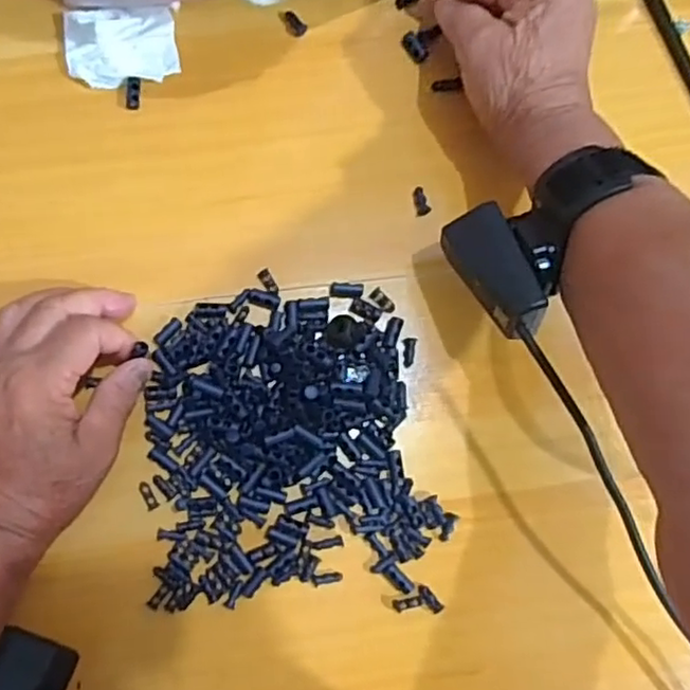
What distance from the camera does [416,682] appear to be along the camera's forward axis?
1.223 feet

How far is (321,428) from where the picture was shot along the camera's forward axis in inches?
15.02

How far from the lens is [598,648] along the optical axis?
1.302 ft

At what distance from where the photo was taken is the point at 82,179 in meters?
0.394

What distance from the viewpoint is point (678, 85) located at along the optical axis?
1.566 ft

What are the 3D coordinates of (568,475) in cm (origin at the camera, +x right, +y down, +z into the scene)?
(12.4, 7.7, 41.0)

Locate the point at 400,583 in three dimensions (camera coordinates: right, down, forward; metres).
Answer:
(0.029, 0.135, 0.378)

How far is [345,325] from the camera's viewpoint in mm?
398

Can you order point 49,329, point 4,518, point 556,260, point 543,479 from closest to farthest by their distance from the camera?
1. point 4,518
2. point 49,329
3. point 556,260
4. point 543,479

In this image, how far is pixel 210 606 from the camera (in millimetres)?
355

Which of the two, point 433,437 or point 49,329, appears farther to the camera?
point 433,437

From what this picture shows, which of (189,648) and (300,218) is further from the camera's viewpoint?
(300,218)

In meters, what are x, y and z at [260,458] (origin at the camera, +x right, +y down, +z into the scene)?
(-0.049, 0.065, 0.372)

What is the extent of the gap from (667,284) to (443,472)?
0.157m

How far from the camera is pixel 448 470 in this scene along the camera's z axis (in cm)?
40.0

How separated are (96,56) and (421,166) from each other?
20.7 centimetres

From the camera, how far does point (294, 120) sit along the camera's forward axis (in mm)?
425

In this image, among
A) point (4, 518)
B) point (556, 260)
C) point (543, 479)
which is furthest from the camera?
point (543, 479)

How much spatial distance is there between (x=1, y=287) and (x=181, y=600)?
0.687 feet

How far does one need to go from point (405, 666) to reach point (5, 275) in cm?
32.1

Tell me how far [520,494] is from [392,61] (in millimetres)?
273

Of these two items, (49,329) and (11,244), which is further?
(11,244)

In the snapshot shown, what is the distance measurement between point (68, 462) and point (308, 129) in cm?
24.8
